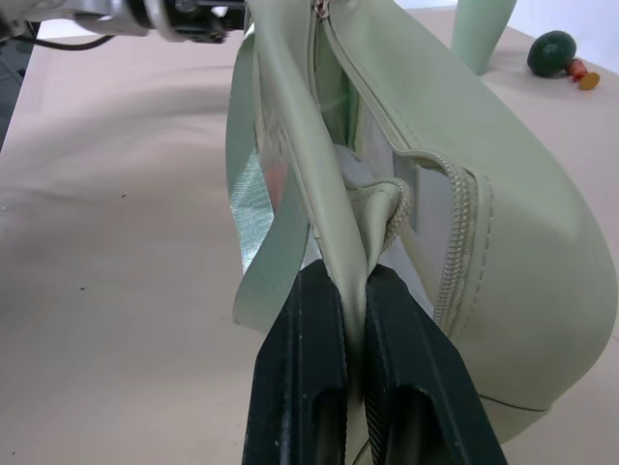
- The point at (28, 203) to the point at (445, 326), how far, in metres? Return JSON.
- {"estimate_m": 0.327}
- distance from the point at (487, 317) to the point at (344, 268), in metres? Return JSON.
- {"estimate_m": 0.037}
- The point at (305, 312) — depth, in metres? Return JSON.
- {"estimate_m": 0.068}
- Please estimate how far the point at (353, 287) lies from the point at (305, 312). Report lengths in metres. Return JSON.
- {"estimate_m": 0.013}
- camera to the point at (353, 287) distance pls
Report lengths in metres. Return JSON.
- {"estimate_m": 0.076}
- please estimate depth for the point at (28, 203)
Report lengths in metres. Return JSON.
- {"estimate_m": 0.296}
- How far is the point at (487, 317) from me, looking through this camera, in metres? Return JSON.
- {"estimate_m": 0.086}
